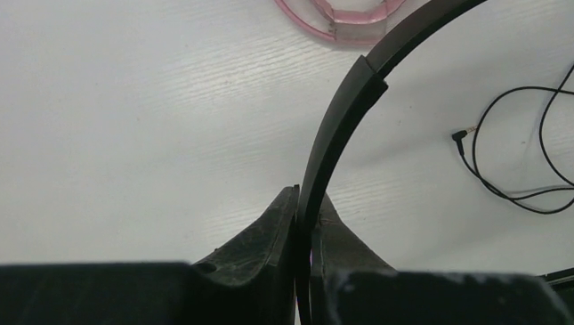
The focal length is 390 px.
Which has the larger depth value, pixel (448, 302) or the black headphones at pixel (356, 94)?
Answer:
the black headphones at pixel (356, 94)
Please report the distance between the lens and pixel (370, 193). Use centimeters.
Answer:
38.2 centimeters
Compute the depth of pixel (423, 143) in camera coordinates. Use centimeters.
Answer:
36.9 centimeters
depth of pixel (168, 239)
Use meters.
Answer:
0.408 meters
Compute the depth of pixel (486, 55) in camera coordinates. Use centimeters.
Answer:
34.9 centimeters
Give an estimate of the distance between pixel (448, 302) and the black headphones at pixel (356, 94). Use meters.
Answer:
0.064 meters
